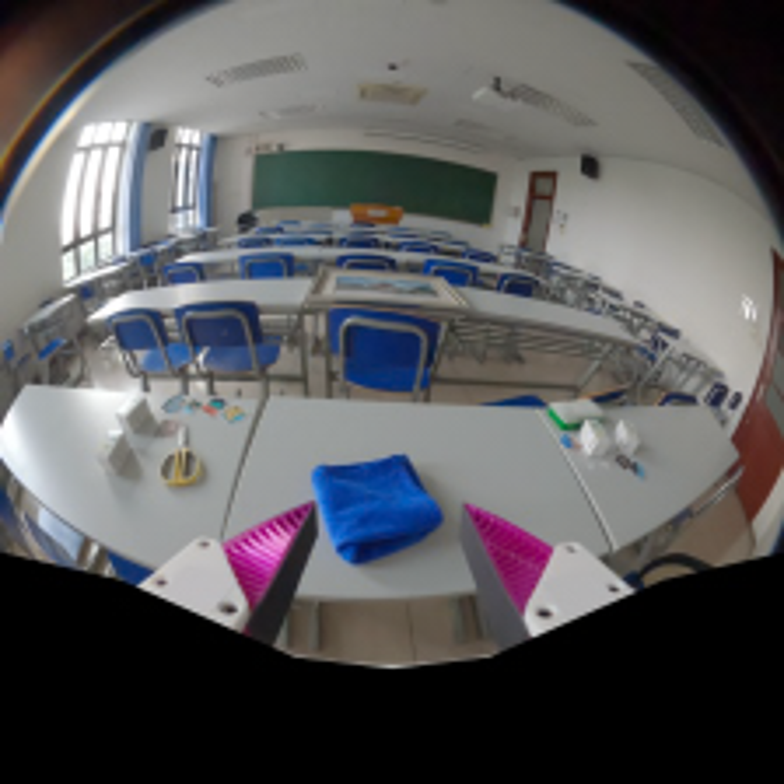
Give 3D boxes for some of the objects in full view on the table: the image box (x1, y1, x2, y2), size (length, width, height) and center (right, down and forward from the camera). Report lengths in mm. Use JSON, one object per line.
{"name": "blue folded towel", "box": [312, 455, 441, 564], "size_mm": [147, 140, 47], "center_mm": [-26, 156, 398]}

